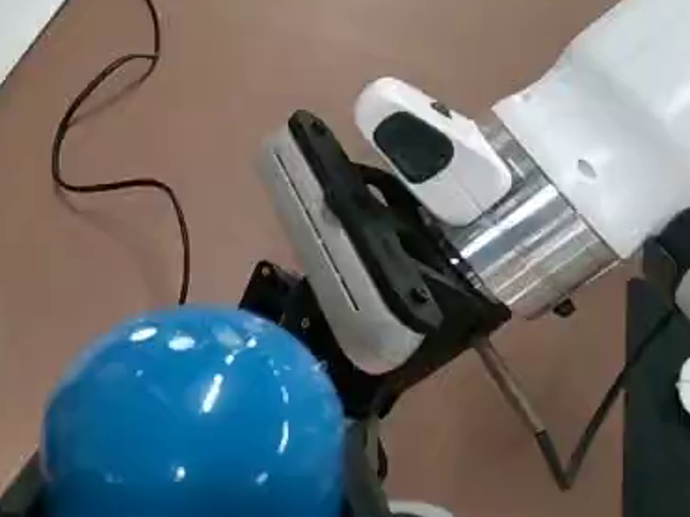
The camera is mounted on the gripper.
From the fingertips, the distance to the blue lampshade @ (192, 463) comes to 2.0 inches.
